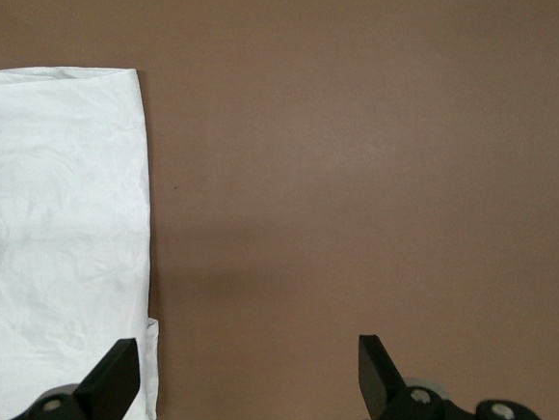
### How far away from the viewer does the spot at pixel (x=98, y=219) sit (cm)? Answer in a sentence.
Relative to the camera, the spot at pixel (x=98, y=219) sits at a depth of 60.9 centimeters.

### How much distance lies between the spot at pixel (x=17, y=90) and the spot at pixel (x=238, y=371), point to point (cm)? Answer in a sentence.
The 3D distance between the spot at pixel (x=17, y=90) and the spot at pixel (x=238, y=371) comes to 58.9 centimeters.

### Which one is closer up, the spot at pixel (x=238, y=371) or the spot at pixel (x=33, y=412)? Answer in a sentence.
Of the spot at pixel (x=238, y=371) and the spot at pixel (x=33, y=412), nearest the camera position is the spot at pixel (x=33, y=412).

